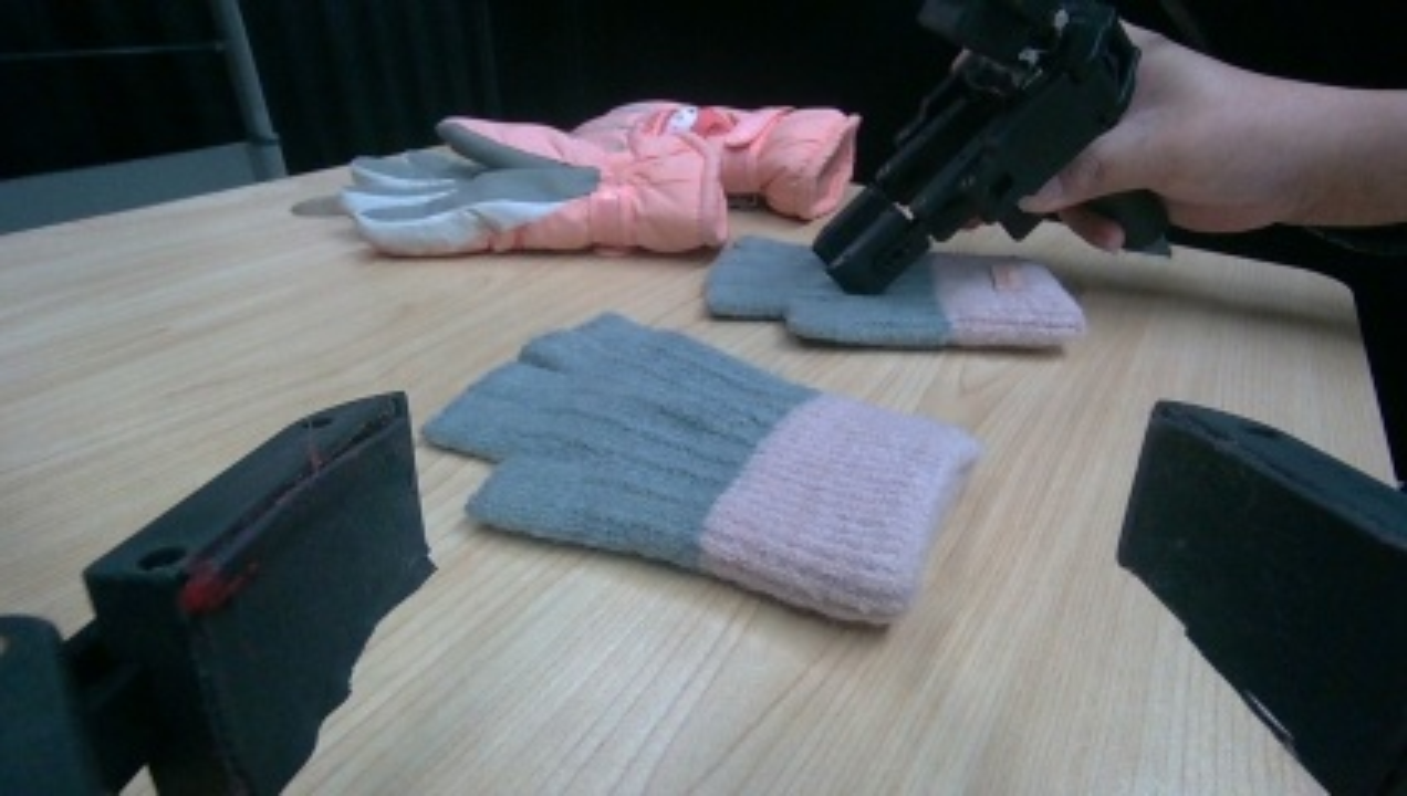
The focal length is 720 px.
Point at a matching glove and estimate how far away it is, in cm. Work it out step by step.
Pixel: (963, 300)
Endpoints: (708, 282), (1084, 315)
Apparent size = √((1084 - 708)² + (315 - 282)²) = 377 px
Actual size ≈ 15.6 cm
Distance = focal length × actual size / apparent size = 720 × 15.6 / 377 = 29.8 cm
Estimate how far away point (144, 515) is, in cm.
19.5
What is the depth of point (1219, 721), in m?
0.149
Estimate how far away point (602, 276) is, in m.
0.351
